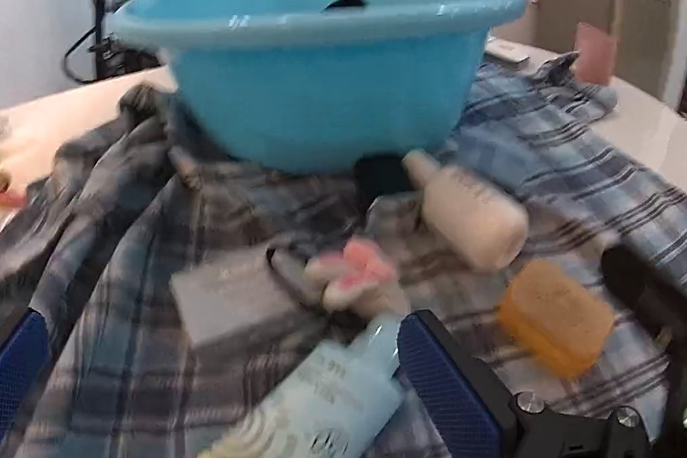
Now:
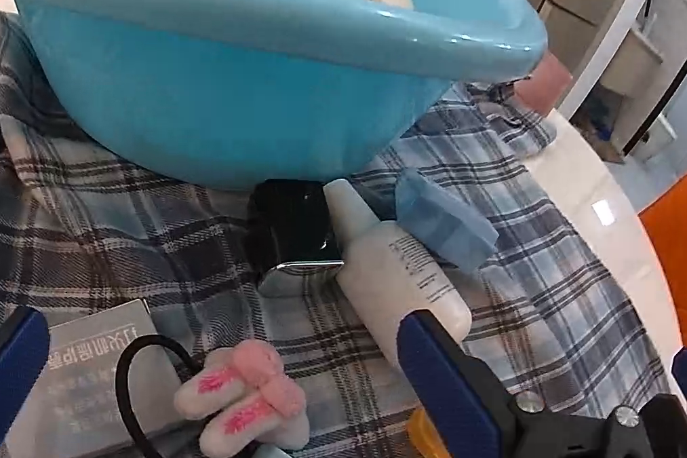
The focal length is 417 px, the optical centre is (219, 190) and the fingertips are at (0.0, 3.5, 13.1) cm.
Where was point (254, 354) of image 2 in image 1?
[357, 245]
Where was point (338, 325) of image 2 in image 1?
[429, 250]
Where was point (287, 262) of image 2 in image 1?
[379, 198]
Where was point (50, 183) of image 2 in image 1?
[212, 185]
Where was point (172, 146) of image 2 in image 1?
[291, 147]
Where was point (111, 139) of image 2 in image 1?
[251, 152]
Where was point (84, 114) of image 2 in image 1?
[230, 138]
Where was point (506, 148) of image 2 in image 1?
[568, 117]
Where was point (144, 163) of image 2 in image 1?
[277, 165]
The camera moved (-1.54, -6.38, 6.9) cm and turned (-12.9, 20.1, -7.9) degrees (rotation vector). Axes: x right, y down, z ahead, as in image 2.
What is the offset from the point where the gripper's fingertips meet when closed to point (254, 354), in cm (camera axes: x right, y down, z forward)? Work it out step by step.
In image 1: (357, 245)
Lens distortion: small
Without the rotation = (357, 245) rotated by (12.9, -20.1, 7.9) degrees = (204, 157)
Parallax in y = 157 - 354 = -197 px
Pixels from centre = 157 - 190 = -33 px
Depth = (focal length · move down - pixels from centre · move ahead) / parallax = (417 · (-6.38) - (-33) · 6.9) / (-197) = (-2660.46 - (-227.7)) / (-197) = -2432.76 / (-197) = 12.3 cm
Right of the camera ≈ 1.1 cm
Down from the camera ≈ 5.1 cm
From the fingertips = (right, down, depth) - fingertips = (1.1, 5.1, 12.3) - (0.0, 3.5, 13.1) = (1.1, 1.6, -0.8) cm
Would closing now pinch that exact spot? maybe
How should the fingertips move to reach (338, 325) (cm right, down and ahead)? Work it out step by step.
In image 1: (429, 250)
Lens distortion: large, but it mostly cancels out here
Without the rotation = (429, 250) rotated by (12.9, -20.1, 7.9) degrees = (263, 169)
Parallax in y = 169 - 325 = -156 px
Pixels from centre = 169 - 190 = -21 px
Depth = (focal length · move down - pixels from centre · move ahead) / parallax = (417 · (-6.38) - (-21) · 6.9) / (-156) = (-2660.46 - (-144.9)) / (-156) = -2515.56 / (-156) = 16.1 cm
Right of the camera ≈ 4.9 cm
Down from the camera ≈ 5.6 cm
From the fingertips = (right, down, depth) - fingertips = (4.9, 5.6, 16.1) - (0.0, 3.5, 13.1) = (4.9, 2.1, 3.0) cm
Would closing now pinch that exact spot? no
